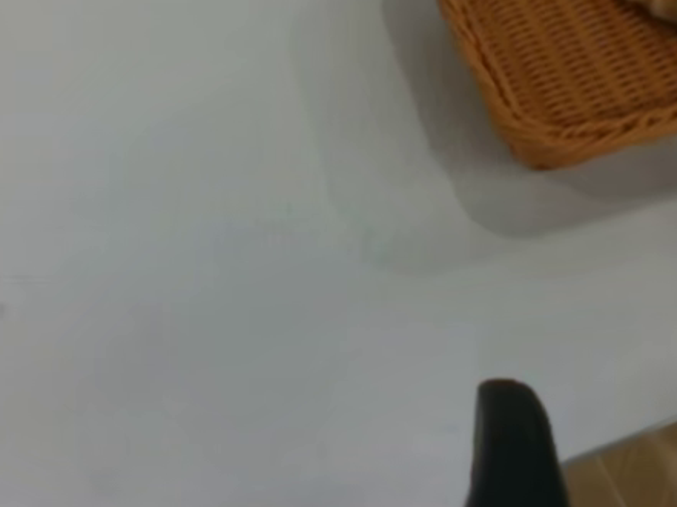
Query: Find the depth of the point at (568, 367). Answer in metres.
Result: About 0.482 m
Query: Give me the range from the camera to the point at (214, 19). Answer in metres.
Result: About 0.583 m
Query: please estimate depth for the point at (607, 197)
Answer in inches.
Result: About 20.8 in
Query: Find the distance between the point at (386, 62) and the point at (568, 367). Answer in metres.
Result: About 0.214 m
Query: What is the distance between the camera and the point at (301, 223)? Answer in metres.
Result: About 0.519 m
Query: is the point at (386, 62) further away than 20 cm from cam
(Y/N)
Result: Y
